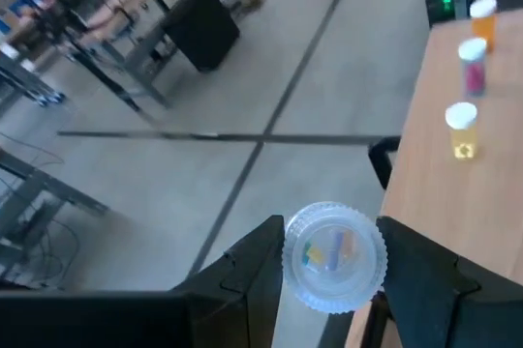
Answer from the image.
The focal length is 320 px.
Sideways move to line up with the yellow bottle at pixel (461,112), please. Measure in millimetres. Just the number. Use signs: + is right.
+129
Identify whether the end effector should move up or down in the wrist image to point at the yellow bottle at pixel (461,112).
up
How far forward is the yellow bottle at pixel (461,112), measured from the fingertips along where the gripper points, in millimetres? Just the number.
190
